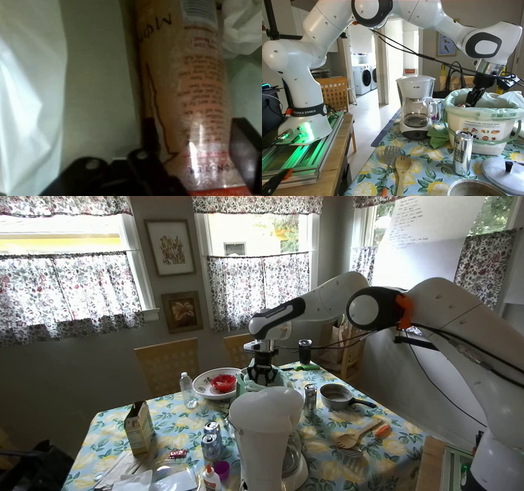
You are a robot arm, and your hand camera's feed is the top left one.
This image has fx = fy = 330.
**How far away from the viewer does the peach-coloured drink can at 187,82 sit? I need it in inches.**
5.9 in

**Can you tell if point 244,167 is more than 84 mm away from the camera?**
yes

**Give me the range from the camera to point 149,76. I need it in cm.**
15.9 cm

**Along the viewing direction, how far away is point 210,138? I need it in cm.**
14.4 cm

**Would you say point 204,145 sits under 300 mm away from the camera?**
yes

